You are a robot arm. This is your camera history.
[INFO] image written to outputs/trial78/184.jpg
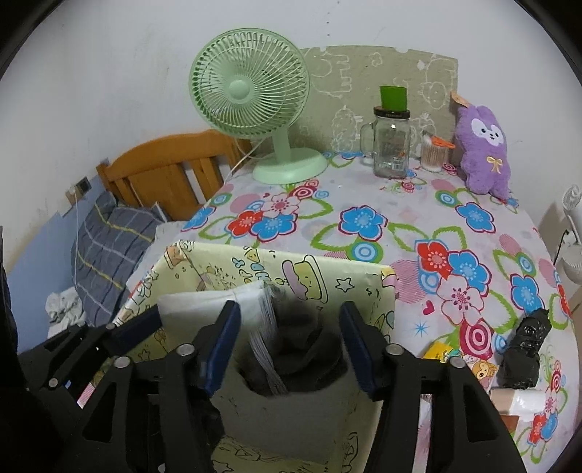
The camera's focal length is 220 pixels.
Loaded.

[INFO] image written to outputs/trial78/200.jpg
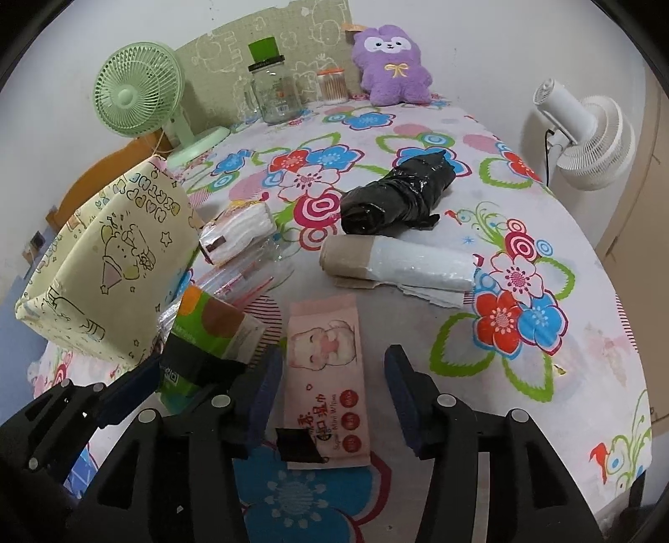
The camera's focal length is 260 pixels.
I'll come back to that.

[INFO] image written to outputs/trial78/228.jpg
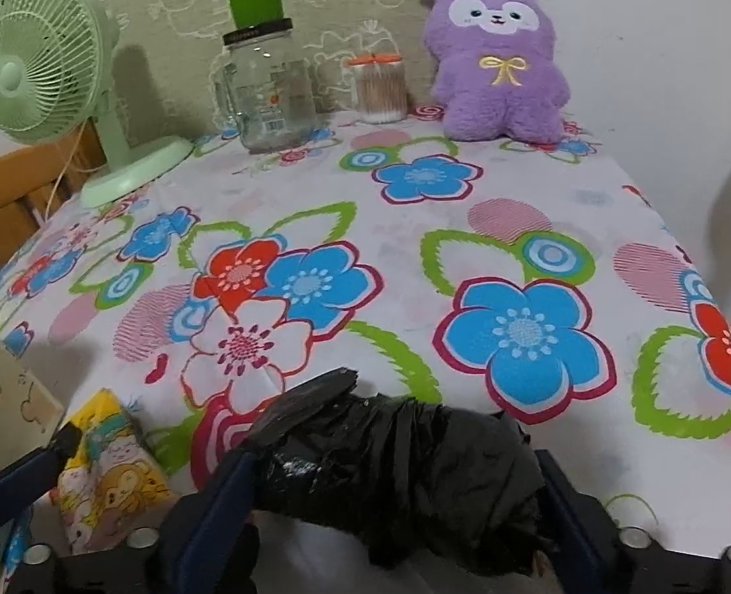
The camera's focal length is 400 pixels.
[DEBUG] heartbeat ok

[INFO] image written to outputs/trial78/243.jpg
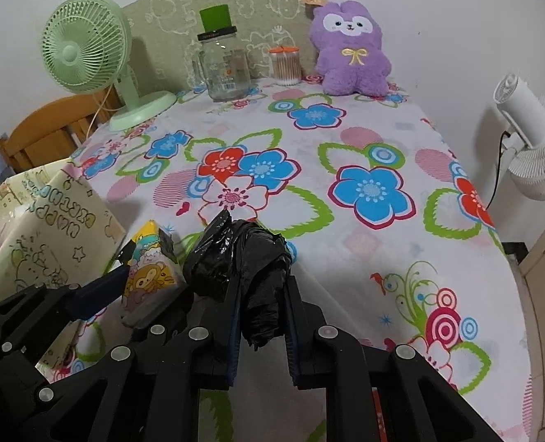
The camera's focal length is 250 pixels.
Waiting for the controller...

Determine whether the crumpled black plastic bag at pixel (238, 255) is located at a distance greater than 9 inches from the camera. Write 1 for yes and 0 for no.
0
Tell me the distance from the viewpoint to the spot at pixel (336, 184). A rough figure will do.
The camera is 9 inches from the spot at pixel (336, 184).
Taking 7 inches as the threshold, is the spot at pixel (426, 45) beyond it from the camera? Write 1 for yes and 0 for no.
1
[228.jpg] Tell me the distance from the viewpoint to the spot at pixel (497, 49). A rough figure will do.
It's roughly 12 inches from the lens.
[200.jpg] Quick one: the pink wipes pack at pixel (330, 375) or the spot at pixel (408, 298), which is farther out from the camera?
I think the spot at pixel (408, 298).
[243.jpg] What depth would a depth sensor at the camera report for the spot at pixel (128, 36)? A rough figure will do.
The spot at pixel (128, 36) sits about 12 inches away.
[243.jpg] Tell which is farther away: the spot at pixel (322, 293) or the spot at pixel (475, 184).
The spot at pixel (475, 184), by depth.
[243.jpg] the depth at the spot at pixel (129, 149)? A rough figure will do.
The camera is 14 inches from the spot at pixel (129, 149).
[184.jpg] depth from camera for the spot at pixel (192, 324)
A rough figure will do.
About 5 inches from the camera.
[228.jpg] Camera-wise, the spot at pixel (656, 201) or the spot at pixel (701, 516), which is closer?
That would be the spot at pixel (701, 516).
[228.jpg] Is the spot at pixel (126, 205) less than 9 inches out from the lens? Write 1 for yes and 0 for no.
0
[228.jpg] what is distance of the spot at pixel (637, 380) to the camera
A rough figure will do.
I'd say 5 inches.
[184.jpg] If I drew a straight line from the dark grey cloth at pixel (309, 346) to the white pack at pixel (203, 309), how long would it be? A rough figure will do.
3 inches
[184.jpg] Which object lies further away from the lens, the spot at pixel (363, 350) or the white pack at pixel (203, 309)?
That would be the white pack at pixel (203, 309).
